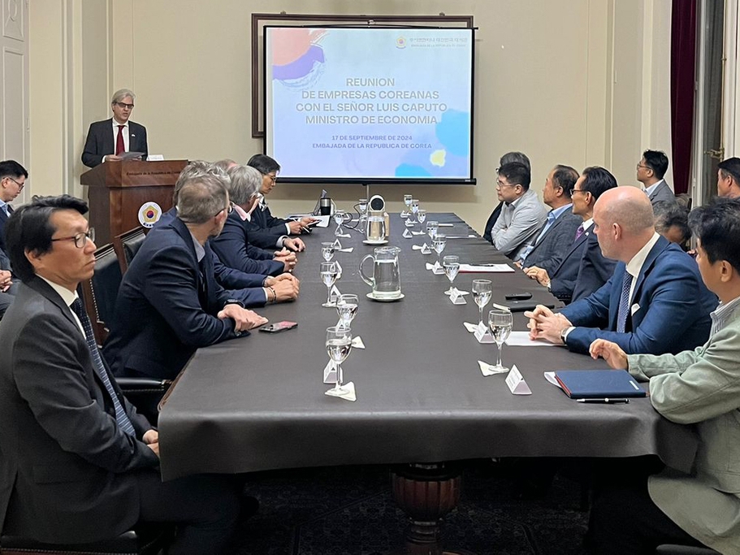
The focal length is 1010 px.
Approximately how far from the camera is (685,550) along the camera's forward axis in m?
2.38

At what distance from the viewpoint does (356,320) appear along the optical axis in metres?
3.61

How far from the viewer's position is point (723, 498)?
2412mm

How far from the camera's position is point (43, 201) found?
2654 millimetres

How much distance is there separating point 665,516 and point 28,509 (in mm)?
1555

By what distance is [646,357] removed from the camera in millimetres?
2813

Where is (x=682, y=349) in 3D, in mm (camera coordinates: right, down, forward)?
(979, 226, 3171)

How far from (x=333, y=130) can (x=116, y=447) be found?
7.96 m

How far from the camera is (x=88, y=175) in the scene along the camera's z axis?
8.65 metres

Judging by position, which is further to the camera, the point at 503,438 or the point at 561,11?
the point at 561,11

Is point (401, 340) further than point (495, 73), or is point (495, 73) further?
point (495, 73)

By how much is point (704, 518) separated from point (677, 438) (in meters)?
0.19

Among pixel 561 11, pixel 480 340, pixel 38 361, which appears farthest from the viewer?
pixel 561 11

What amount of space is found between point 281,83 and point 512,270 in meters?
5.70

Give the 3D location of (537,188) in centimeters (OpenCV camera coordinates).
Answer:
(174, -92, 1053)

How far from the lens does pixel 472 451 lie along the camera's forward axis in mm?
2391

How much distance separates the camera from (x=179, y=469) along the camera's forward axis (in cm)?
237

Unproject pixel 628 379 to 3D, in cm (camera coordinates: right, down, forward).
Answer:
(67, 26, 263)

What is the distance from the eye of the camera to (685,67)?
27.6ft

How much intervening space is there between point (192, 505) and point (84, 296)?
174 cm

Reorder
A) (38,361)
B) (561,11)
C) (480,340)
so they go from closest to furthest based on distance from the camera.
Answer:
1. (38,361)
2. (480,340)
3. (561,11)

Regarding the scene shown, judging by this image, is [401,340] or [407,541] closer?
[407,541]

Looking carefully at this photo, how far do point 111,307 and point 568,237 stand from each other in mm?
2694
